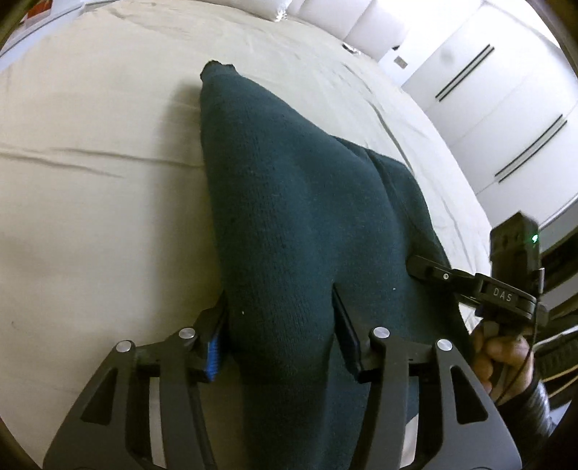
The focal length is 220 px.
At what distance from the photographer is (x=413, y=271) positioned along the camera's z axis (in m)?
0.180

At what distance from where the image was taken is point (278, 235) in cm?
9.3

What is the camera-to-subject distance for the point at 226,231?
9.4 centimetres

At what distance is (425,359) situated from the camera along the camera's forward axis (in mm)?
61

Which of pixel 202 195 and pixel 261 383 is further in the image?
pixel 202 195

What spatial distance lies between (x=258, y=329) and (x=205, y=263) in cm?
5.5

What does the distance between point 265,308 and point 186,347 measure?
0.109 ft

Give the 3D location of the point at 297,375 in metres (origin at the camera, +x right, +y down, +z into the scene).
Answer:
(0.004, 0.055, 0.075)

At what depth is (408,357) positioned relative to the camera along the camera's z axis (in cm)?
6.4

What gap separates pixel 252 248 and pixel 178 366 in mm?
53

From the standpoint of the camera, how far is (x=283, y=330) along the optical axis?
8.0 centimetres

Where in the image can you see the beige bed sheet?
[89, 188]

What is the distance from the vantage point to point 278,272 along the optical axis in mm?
88

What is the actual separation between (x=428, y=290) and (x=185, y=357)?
20.5 cm

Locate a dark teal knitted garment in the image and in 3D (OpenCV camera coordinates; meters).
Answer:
[289,201], at (0.000, -0.016, 0.104)

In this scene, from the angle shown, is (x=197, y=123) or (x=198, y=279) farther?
(x=197, y=123)

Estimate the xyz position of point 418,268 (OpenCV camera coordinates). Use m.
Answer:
(0.119, 0.030, 0.180)

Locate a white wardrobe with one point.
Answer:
(499, 107)

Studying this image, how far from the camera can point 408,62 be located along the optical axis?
68.24 inches

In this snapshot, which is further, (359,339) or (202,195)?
(202,195)
